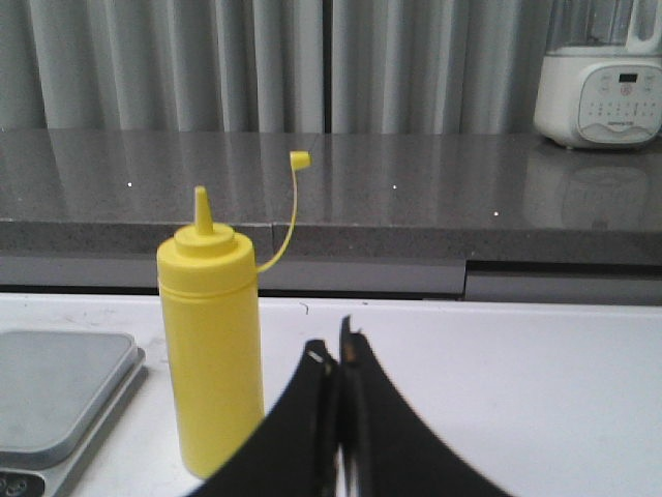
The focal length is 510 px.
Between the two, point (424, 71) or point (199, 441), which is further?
point (424, 71)

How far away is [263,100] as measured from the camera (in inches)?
45.26

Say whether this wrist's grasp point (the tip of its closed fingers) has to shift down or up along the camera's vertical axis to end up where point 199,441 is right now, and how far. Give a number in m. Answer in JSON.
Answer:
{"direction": "down", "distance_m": 0.108}

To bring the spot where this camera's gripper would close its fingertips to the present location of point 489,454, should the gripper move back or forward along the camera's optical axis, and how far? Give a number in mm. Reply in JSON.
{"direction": "forward", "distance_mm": 267}

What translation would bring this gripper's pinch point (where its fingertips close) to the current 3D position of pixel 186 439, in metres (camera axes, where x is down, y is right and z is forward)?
(0.109, -0.101, 0.240)

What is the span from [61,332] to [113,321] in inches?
3.69

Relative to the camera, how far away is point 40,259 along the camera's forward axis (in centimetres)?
62.2

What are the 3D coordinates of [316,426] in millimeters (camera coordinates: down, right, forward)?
(29, -2, 78)

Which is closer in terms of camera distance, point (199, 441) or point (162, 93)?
point (199, 441)

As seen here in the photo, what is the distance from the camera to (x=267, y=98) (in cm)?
114.8

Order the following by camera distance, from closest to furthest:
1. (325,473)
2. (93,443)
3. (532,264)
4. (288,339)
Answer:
1. (325,473)
2. (93,443)
3. (288,339)
4. (532,264)

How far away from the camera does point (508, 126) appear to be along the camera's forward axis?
115.0cm

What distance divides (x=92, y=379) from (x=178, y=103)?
2.830 ft

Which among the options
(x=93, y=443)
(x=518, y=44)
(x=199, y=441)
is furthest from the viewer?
(x=518, y=44)

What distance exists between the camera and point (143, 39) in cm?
114.3

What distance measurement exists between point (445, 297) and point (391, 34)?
68.1 cm

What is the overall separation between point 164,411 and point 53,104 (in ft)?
3.260

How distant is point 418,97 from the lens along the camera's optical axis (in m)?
1.150

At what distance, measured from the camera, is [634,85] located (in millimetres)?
862

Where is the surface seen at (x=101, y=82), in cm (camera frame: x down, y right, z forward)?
(-35.4, -51.9, 117.9)

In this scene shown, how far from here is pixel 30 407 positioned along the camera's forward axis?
38.0cm

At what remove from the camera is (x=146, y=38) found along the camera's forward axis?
1146 millimetres

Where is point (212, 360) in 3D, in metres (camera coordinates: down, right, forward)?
(0.079, -0.074, 0.326)

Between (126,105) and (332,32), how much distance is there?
0.491 metres

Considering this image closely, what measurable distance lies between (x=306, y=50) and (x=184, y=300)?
91.0 centimetres

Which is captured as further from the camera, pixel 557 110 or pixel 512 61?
pixel 512 61

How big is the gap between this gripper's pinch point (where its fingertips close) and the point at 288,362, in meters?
0.391
